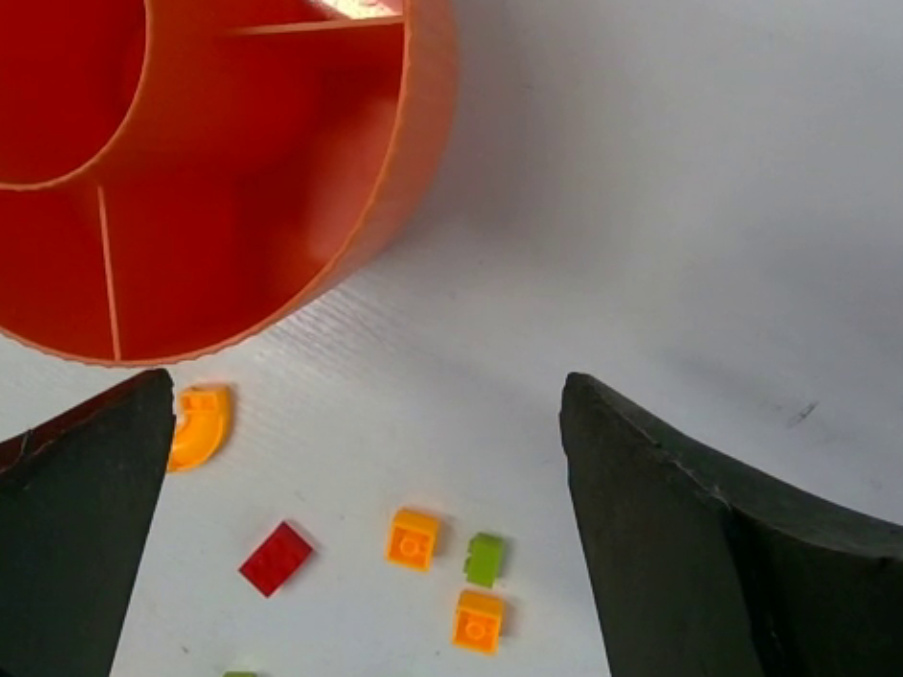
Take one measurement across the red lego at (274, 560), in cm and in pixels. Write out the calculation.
Actual span ≈ 2.6 cm
Edge pixels: (253, 582), (300, 535)
Span in the image = √((300 − 253)² + (582 − 535)²) = 66 px
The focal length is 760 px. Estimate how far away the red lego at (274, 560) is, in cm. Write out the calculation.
Depth = focal length × actual span / span in the image = 760 × 2.6 / 66 = 29.9 cm
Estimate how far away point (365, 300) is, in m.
0.262
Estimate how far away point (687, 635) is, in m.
0.085
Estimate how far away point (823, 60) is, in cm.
21.6
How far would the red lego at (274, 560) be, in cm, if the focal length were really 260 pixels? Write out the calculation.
Depth = focal length × actual span / span in the image = 260 × 2.6 / 66 = 10.2 cm
